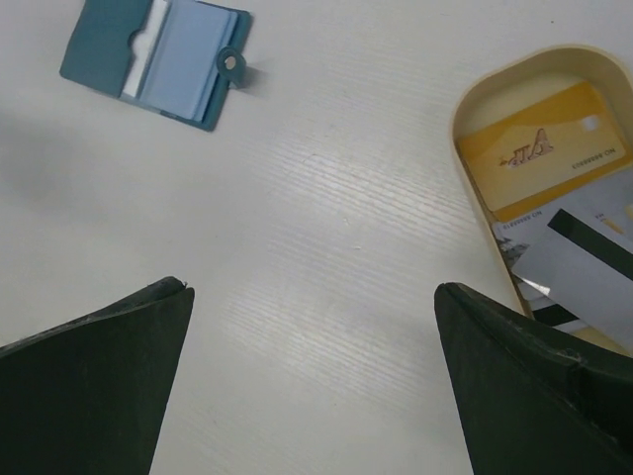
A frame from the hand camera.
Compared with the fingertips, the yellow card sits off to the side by 15.2 cm to the right.
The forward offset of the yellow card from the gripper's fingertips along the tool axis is 13.4 cm.
